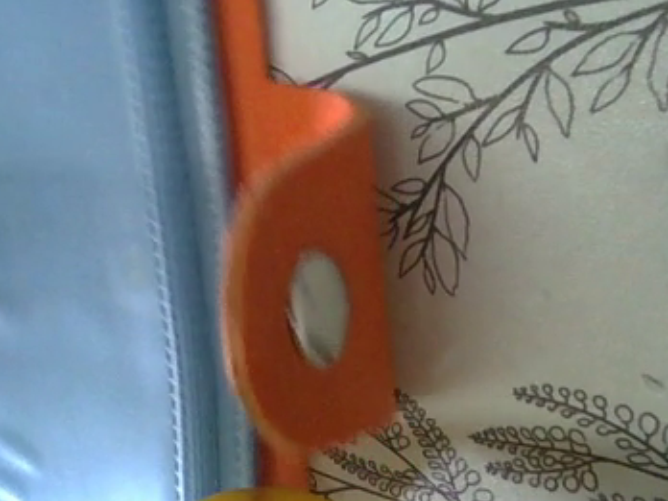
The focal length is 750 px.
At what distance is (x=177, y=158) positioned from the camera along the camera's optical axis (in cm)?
8.8

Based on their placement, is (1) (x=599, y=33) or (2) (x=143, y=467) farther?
(2) (x=143, y=467)

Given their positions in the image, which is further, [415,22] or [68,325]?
[68,325]

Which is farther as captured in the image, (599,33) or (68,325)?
(68,325)

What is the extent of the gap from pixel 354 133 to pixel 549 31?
22 mm

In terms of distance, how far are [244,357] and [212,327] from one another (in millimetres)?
19

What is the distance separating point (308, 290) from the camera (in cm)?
7.8

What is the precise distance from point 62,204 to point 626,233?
0.222 feet

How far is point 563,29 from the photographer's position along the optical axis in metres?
0.07

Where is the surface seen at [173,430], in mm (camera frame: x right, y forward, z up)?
(-21, 94, -23)

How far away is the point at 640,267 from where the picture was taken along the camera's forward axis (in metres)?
0.07

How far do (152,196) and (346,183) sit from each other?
2.5 cm

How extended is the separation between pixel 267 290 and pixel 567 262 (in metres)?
0.03

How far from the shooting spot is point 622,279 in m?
0.07

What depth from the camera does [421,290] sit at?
85mm

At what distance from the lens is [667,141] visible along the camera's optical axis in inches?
2.72

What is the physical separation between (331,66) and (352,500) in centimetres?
5.4

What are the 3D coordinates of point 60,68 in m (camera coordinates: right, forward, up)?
(-0.035, 0.092, 0.023)

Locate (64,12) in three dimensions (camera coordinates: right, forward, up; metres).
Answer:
(-0.034, 0.090, 0.030)

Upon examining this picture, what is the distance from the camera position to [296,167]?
75 mm

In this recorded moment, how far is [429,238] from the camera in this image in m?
0.08
